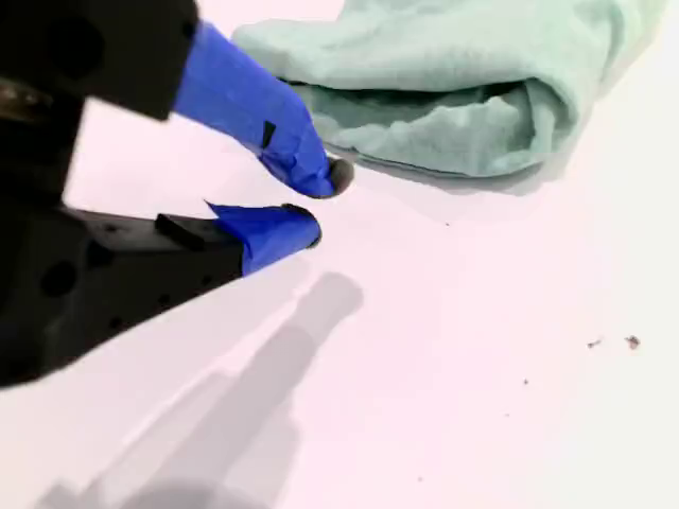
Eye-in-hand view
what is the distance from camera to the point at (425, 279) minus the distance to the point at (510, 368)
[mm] 30
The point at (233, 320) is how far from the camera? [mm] 172
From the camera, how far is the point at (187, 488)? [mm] 132
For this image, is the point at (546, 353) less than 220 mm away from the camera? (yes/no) Yes.
